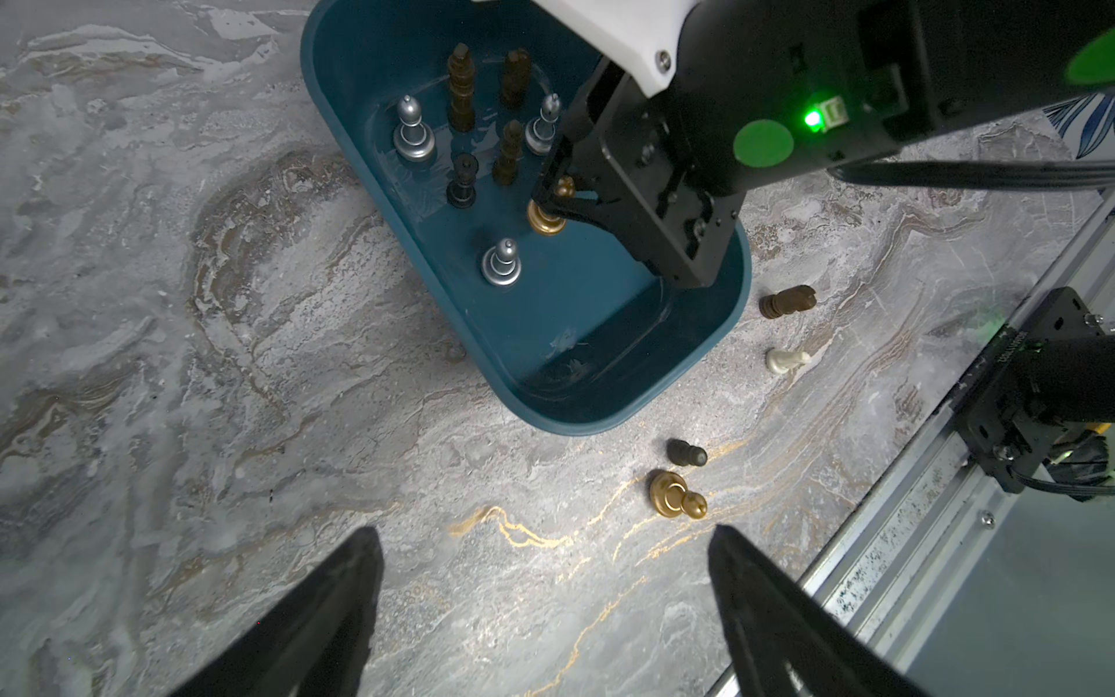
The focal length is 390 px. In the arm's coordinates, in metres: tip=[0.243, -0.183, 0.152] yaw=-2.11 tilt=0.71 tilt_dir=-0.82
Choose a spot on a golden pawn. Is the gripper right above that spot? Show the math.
Golden pawn: at (671, 497)
Where the gripper would land: (496, 474)
Offset right in the picture ≈ 0.106 m
Offset up in the picture ≈ -0.015 m
Picture right, in the arm's axes = (cos(yaw), sin(yaw)) = (cos(-2.11), sin(-2.11)) = (-0.513, -0.858)
Picture up, in the arm's axes = (-sin(yaw), cos(yaw)) = (0.858, -0.513)
Move = offset right × picture right + offset up × picture up = 0.106 × (-0.513, -0.858) + (-0.015) × (0.858, -0.513) = (-0.067, -0.083) m
Goal = tip + move = (0.243, -0.183) + (-0.067, -0.083) = (0.176, -0.266) m
Length of the move = √((-0.067)² + (-0.083)²) = 0.107 m
Lined up (within 0.02 m)? 0.107 ≥ 0.02, so no
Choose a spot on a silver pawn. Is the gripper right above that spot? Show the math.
Silver pawn: at (412, 134)
Where the gripper would land: (496, 474)
Offset right in the picture ≈ -0.056 m
Offset up in the picture ≈ 0.187 m
Picture right, in the arm's axes = (cos(yaw), sin(yaw)) = (cos(-2.11), sin(-2.11)) = (-0.513, -0.858)
Picture up, in the arm's axes = (-sin(yaw), cos(yaw)) = (0.858, -0.513)
Move = offset right × picture right + offset up × picture up = -0.056 × (-0.513, -0.858) + 0.187 × (0.858, -0.513) = (0.189, -0.048) m
Goal = tip + move = (0.243, -0.183) + (0.189, -0.048) = (0.432, -0.231) m
Length of the move = √(0.189² + (-0.048)²) = 0.195 m
Lined up (within 0.02 m)? 0.195 ≥ 0.02, so no
